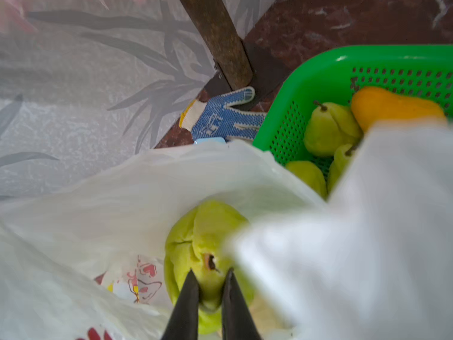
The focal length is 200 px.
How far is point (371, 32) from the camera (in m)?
0.334
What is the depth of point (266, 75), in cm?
40.9
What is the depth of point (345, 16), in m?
0.369
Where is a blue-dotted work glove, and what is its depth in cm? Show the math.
Position in the image: (220, 120)
Endpoints: (186, 130), (259, 111)
Size in the image = sqrt((259 - 186)^2 + (130 - 111)^2) = 75 px
Real size: about 16.6 cm
Distance from the camera = focal length * real size / size in the image = 200 * 16.6 / 75 = 44.3 cm
